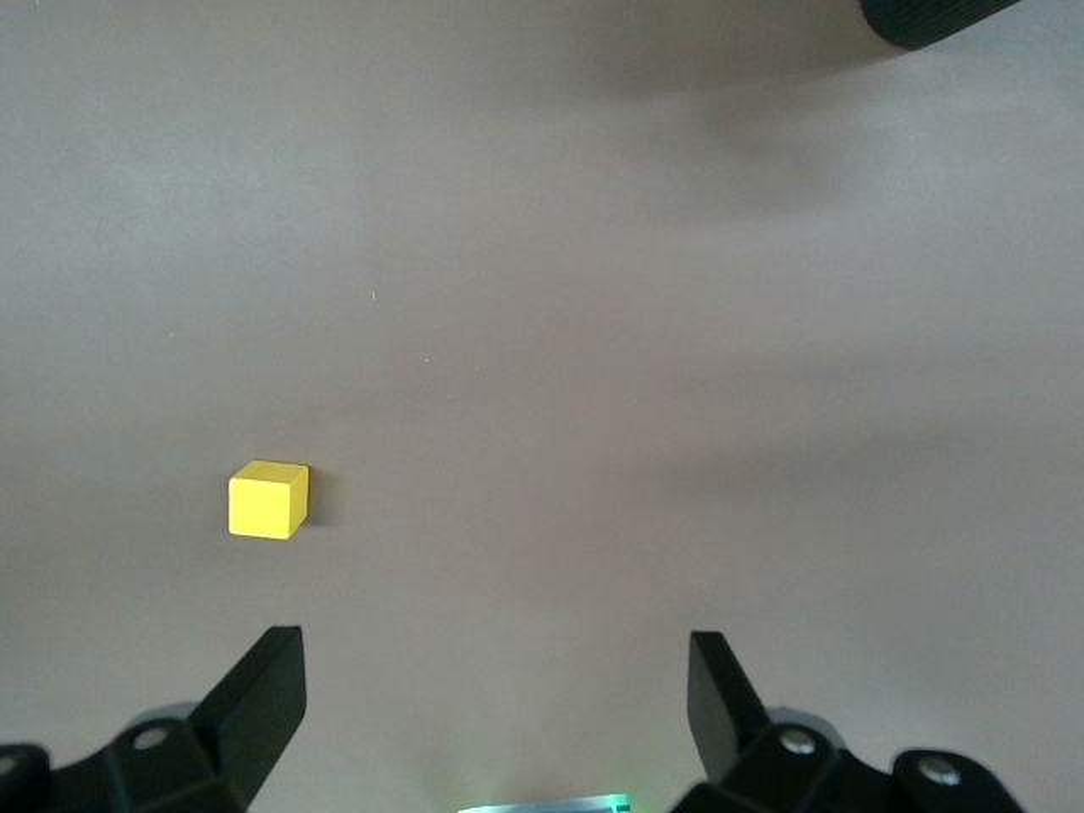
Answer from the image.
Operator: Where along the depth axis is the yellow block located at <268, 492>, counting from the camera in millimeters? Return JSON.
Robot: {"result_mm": 526}
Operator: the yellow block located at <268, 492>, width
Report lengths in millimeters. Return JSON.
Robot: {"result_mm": 63}
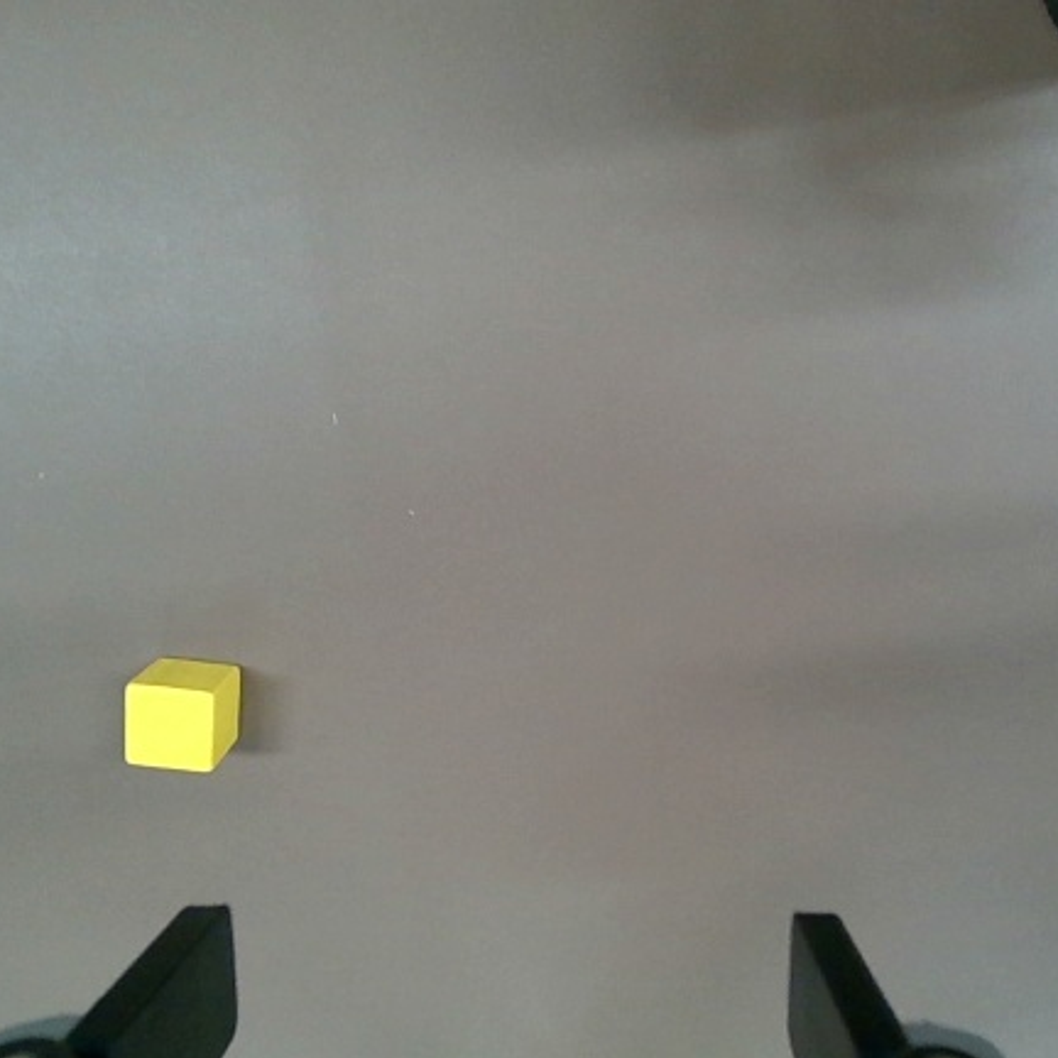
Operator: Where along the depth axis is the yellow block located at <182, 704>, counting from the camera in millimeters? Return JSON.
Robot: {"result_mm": 525}
